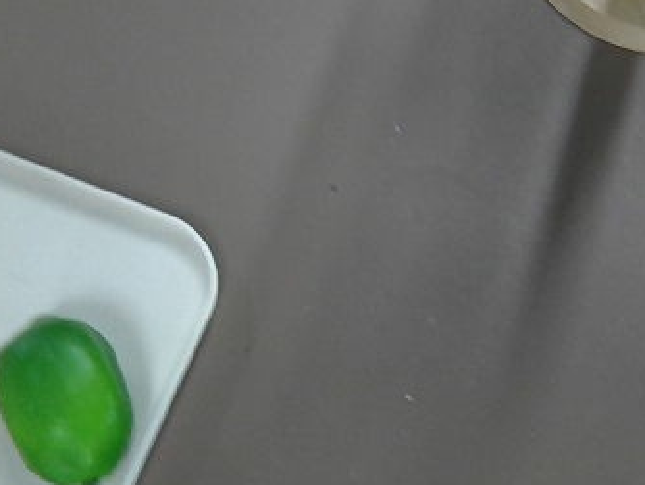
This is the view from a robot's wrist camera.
Please report the distance between the lens and the spot at pixel x=518, y=149. I need it in meters. 0.418 m
Please report the distance between the lens and the spot at pixel x=241, y=52. I need it in meters. 0.441 m
Please report the distance between the lens and the spot at pixel x=563, y=407. I need it in meters. 0.375 m
Please report the distance between the lens and the spot at pixel x=418, y=310. I need it in meters. 0.394 m
Please report the distance between the lens and the spot at pixel x=457, y=131. I need it in meters. 0.422 m
Please report the distance between the lens and the spot at pixel x=143, y=135. I need it in meters. 0.428 m
What's the z-distance of the spot at pixel x=216, y=99 from the camera (meters)? 0.434 m
dist the spot at pixel x=518, y=149 to the spot at pixel x=241, y=52 (meters)? 0.141 m
